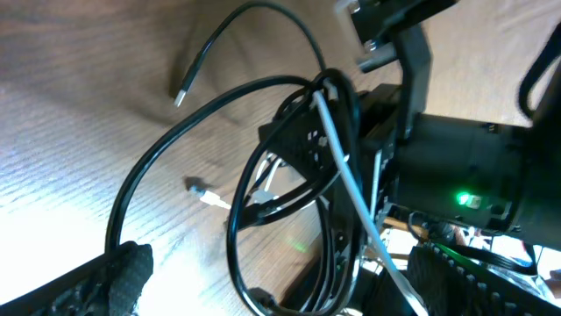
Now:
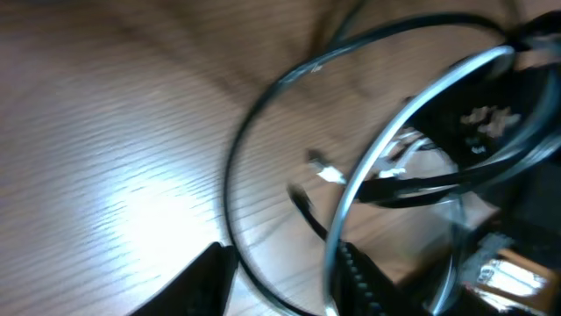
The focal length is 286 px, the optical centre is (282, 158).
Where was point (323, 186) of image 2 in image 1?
[207, 208]
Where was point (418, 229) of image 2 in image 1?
[306, 222]
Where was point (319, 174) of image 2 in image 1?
[200, 198]
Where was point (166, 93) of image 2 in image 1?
[13, 149]
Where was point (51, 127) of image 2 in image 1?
out of view
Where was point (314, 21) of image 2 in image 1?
[169, 60]
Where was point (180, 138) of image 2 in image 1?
[40, 192]
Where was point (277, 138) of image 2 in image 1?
[153, 171]
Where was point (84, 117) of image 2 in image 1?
out of view
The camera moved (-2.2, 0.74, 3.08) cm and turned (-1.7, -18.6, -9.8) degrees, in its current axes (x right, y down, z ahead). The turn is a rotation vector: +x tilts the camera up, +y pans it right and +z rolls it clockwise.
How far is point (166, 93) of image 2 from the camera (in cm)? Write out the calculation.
Same point in image 1: (13, 149)
Lens distortion: small
With the camera's turn undone = (13, 149) rotated by (1.7, 18.6, 9.8) degrees = (155, 113)
Parallax in y = 113 − 93 = 20 px
Pixels from centre = 113 − 158 = -45 px
Depth = (focal length × move down − pixels from centre × move ahead) ÷ parallax = (286 × 0.74 − (-45) × 3.08) ÷ 20 = (211.64 − (-138.6)) ÷ 20 = 350.24 ÷ 20 = 17.5 cm
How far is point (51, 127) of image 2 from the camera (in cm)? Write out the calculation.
Same point in image 1: out of view, so can't triangulate
Depth ≈ 15.1 cm
